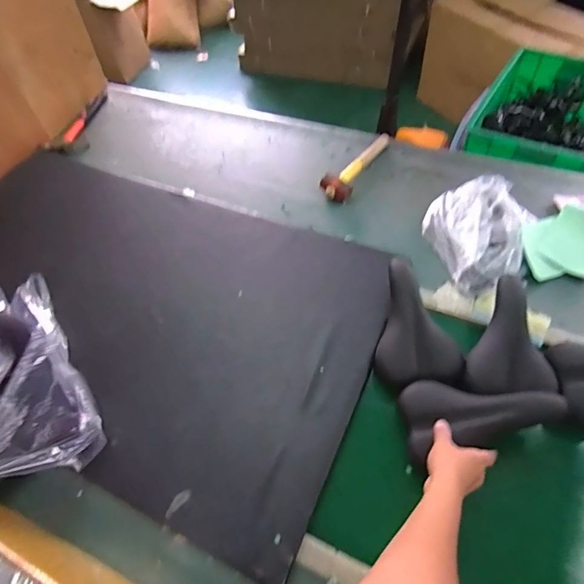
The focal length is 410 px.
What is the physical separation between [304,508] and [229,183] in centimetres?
85.8

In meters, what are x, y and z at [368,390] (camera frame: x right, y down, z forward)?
(0.147, 0.190, 0.793)

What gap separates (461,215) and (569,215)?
237 millimetres

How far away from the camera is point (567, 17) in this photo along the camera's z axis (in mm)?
1806

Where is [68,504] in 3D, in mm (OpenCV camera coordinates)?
(-388, 369, 714)

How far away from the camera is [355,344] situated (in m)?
0.826

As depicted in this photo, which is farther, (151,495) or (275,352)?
(275,352)

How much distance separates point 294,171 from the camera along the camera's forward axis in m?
1.165

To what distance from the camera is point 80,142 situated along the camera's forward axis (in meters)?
1.302

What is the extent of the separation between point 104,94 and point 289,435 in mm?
1320

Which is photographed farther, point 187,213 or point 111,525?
point 187,213

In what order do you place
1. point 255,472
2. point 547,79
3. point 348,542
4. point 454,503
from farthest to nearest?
point 547,79, point 255,472, point 348,542, point 454,503

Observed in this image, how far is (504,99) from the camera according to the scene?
1.435 metres

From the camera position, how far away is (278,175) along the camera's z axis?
1.168 m

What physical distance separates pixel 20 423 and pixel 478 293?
0.868 metres

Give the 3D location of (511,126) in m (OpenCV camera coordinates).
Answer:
(0.708, -0.534, 1.326)

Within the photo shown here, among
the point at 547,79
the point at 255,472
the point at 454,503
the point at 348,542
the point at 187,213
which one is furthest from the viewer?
the point at 547,79

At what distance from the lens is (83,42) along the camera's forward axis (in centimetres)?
128.7

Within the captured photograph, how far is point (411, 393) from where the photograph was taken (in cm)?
73.6

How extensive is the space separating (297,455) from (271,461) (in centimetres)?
4.8

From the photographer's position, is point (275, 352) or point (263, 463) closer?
point (263, 463)

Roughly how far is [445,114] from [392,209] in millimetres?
1538

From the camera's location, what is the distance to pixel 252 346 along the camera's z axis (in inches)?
34.07
